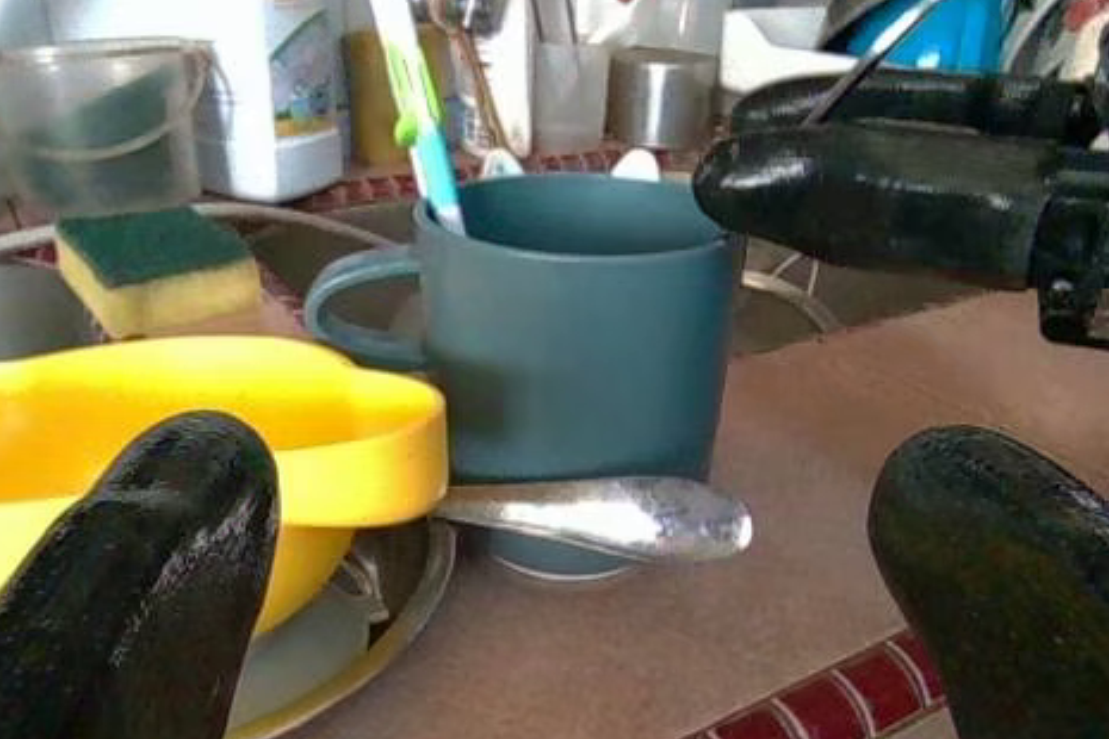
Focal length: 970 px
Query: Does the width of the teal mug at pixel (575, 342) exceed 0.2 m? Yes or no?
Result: No
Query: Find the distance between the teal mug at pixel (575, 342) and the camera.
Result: The teal mug at pixel (575, 342) sits about 22.0 cm away.
